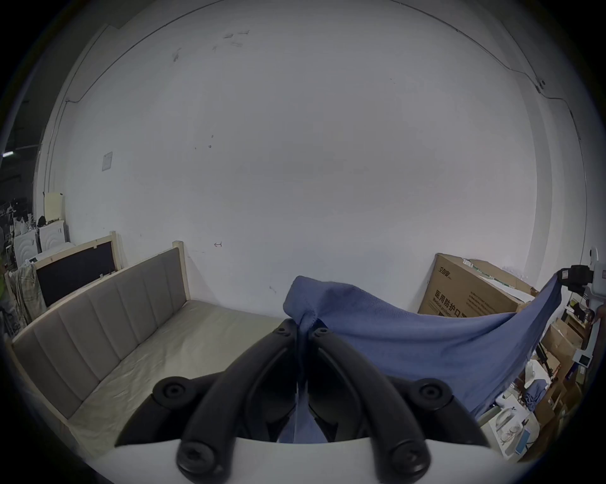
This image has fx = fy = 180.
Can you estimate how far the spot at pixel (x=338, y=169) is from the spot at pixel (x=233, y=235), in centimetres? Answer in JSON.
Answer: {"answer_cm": 63.6}
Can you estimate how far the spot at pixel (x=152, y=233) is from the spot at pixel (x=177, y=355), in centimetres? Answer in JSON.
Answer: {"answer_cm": 82.8}
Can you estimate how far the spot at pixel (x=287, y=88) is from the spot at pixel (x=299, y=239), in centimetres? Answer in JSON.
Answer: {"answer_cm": 81.5}
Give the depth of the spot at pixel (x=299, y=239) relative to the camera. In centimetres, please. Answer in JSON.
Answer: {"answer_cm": 89.6}
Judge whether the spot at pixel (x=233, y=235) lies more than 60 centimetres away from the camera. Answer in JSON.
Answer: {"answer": true}
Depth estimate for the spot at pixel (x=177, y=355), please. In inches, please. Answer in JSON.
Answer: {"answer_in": 22.0}
